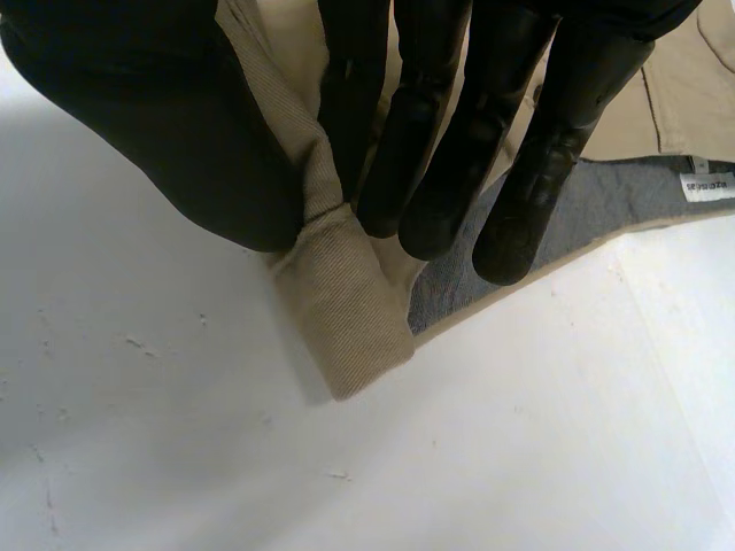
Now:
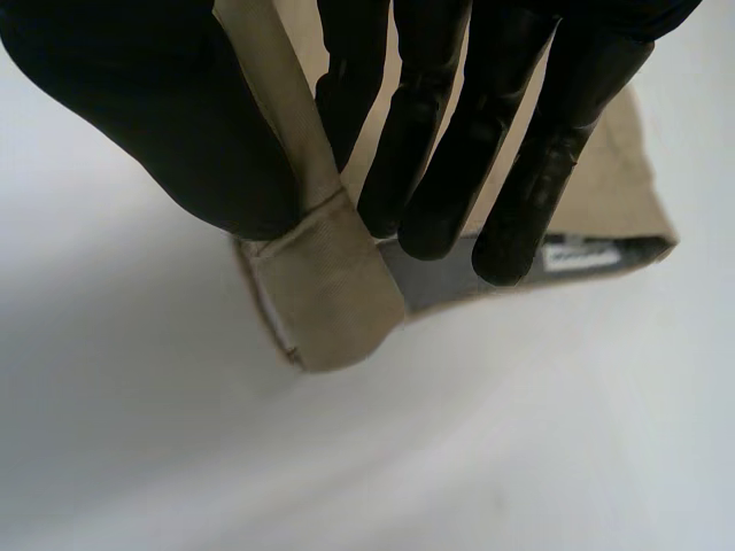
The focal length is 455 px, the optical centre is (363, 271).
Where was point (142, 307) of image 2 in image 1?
out of view
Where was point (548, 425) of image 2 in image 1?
[631, 474]
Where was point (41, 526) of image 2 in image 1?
out of view
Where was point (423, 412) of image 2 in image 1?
[464, 492]
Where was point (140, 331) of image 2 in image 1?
out of view
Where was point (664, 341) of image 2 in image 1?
out of view
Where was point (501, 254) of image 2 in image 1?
on the gripper
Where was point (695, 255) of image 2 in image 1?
out of view
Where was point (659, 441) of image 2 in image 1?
out of view
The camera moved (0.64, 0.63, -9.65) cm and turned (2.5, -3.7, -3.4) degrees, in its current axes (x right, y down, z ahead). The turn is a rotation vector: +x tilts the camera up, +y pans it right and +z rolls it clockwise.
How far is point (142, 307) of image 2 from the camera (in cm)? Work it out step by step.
Match in image 1: out of view, so can't triangulate
Estimated depth ~ 19.6 cm
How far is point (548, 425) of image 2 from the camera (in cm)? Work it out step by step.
Match in image 1: (631, 474)
Lens distortion: small
Without the rotation = (631, 474) rotated by (-2.5, 3.7, 3.4) degrees = (665, 525)
Parallax in x = 665 - 548 = 117 px
Pixels from centre = 665 - 363 = 302 px
Depth = (focal length * move right - pixels from centre * move ahead) / parallax = (455 * 0.64 - 302 * (-9.65)) / 117 = (291.2 - (-2914.3)) / 117 = 3205.5 / 117 = 27.4 cm
